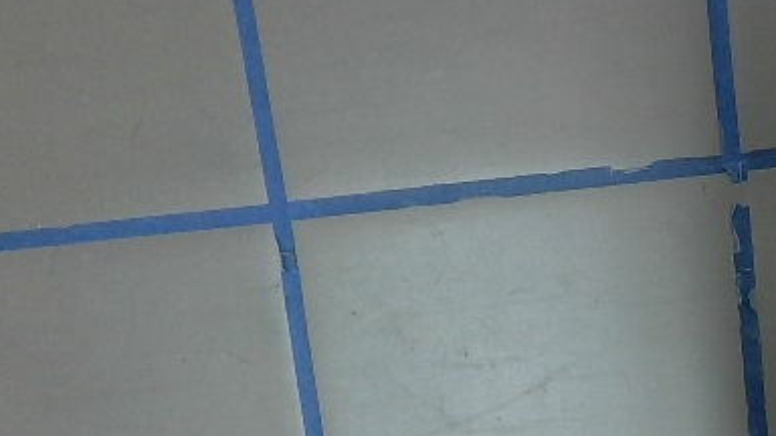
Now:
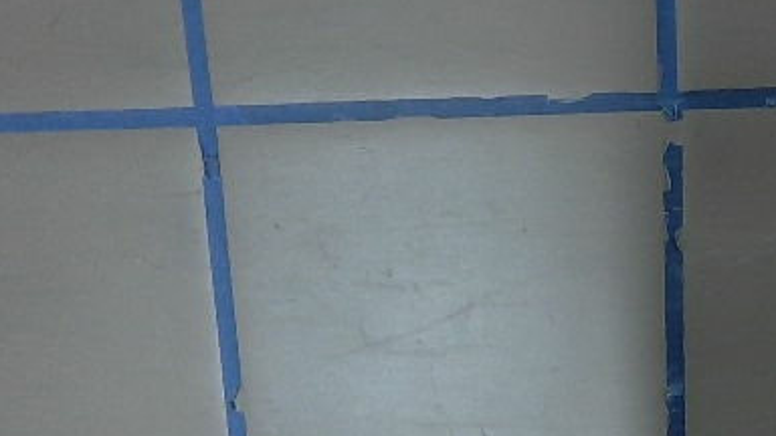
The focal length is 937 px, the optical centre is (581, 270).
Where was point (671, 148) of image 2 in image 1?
[739, 210]
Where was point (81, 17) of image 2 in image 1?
[159, 126]
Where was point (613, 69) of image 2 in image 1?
[674, 136]
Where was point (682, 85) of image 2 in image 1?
[744, 146]
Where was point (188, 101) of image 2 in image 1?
[263, 199]
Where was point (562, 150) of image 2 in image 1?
[629, 220]
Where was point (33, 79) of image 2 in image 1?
[117, 189]
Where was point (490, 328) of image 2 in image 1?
[568, 401]
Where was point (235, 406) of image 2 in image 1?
out of view
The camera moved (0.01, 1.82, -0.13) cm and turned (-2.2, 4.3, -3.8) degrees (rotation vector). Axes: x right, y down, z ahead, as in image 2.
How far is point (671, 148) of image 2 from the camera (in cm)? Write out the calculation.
In image 1: (739, 210)
Lens distortion: small
With the camera's turn undone = (739, 210) rotated by (2.2, -4.3, 3.8) degrees = (673, 183)
Shift in y = 183 - 148 = 35 px
Pixels from centre = 183 - 270 = -87 px
Depth = (focal length * move down - pixels from centre * move ahead) / shift = (937 * 1.82 - (-87) * (-0.13)) / 35 = (1705.34 - 11.31) / 35 = 1694.03 / 35 = 48.4 cm
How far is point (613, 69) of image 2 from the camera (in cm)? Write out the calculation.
In image 1: (674, 136)
Lens distortion: small
With the camera's turn undone = (674, 136) rotated by (2.2, -4.3, 3.8) degrees = (614, 104)
Shift in y = 104 - 69 = 35 px
Pixels from centre = 104 - 270 = -166 px
Depth = (focal length * move down - pixels from centre * move ahead) / shift = (937 * 1.82 - (-166) * (-0.13)) / 35 = (1705.34 - 21.58) / 35 = 1683.76 / 35 = 48.1 cm
